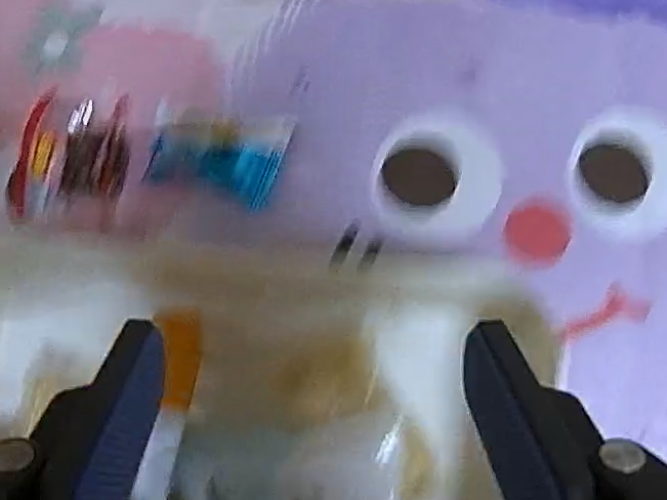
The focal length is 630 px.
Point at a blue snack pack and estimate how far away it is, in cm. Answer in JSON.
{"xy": [240, 159], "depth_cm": 32.7}
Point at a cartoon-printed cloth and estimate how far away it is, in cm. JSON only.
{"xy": [536, 67], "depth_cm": 32.0}
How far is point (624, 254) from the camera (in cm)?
27.7
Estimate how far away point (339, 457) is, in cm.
22.1
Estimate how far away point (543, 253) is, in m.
0.288
